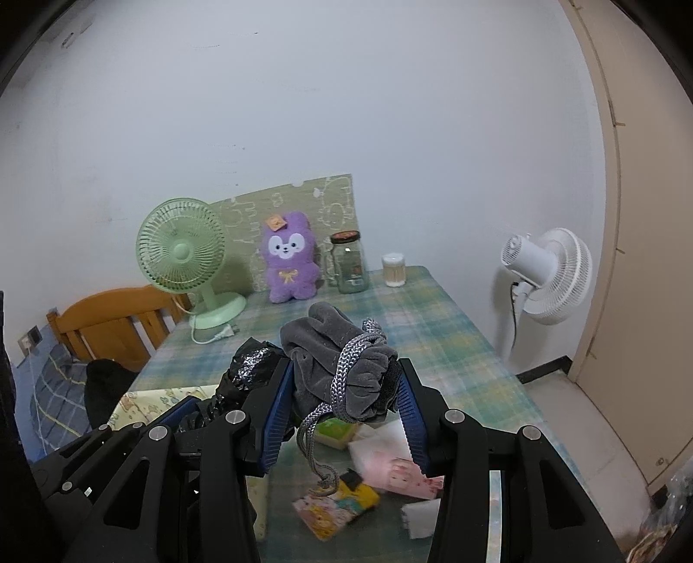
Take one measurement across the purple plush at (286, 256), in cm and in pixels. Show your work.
True size: about 12.0 cm
Endpoints: (265, 260), (313, 253)
Apparent size = sqrt((313 - 265)^2 + (260 - 253)^2) = 49 px
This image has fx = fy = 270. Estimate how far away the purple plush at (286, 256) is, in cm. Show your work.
Distance from the camera = focal length * true size / apparent size = 270 * 12.0 / 49 = 66.1 cm
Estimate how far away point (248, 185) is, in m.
0.62
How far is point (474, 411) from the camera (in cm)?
28.7
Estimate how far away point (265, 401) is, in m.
0.09
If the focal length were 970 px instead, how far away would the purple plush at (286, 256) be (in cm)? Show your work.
Distance from the camera = focal length * true size / apparent size = 970 * 12.0 / 49 = 237.6 cm
